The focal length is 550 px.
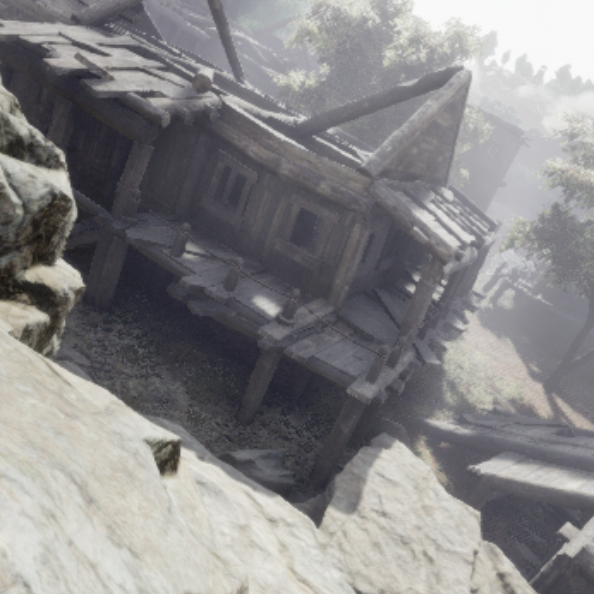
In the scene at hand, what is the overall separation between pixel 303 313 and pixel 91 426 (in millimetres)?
9616

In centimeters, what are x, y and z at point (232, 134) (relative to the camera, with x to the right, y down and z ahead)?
(-159, -388, 1422)

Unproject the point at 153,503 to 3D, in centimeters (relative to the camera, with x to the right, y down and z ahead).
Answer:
(-72, 104, 263)

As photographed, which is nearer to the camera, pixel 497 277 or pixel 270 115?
pixel 270 115

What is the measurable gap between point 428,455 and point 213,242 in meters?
8.27

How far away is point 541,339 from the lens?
33.1 metres

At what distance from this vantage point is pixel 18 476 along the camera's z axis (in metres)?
2.00

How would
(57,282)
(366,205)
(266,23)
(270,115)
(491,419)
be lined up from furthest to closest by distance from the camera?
(266,23) → (491,419) → (270,115) → (366,205) → (57,282)

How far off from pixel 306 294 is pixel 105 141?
7.19 m

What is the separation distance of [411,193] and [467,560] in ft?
30.8

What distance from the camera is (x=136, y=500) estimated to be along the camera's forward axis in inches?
99.5

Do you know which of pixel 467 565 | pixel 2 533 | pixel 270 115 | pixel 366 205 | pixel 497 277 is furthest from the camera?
pixel 497 277

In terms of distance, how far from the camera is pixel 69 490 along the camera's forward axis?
217 centimetres

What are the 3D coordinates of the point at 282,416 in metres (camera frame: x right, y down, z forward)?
(-0.37, 3.04, 13.45)

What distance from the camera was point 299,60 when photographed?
2017 inches

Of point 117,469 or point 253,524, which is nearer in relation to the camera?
point 117,469

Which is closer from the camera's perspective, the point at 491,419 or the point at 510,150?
the point at 491,419

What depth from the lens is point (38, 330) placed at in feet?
17.8

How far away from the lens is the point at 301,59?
167ft

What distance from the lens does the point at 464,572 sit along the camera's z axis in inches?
331

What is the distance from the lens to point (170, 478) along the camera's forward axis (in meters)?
4.05

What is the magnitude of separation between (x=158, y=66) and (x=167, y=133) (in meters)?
1.53

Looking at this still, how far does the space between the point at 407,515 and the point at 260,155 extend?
29.8ft
